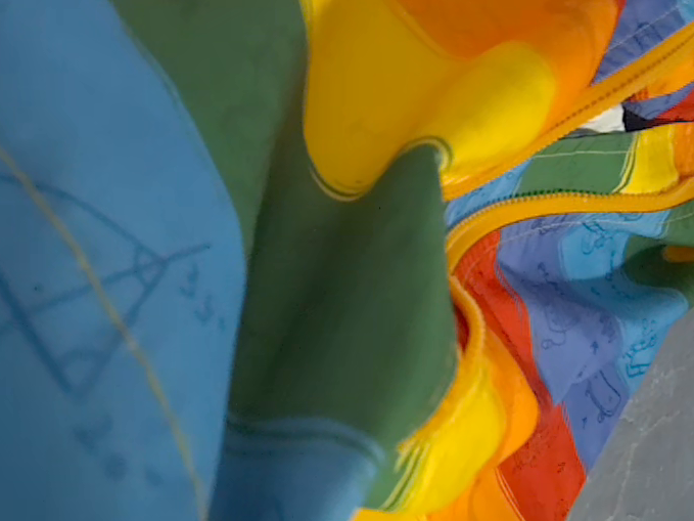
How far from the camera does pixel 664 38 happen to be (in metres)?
0.269

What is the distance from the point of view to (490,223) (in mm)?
246

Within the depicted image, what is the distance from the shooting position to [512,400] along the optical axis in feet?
0.852

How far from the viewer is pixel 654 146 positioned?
12.55 inches

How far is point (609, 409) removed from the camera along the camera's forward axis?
13.13 inches

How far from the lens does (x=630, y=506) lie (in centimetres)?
47.8

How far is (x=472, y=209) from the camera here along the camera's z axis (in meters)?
0.233
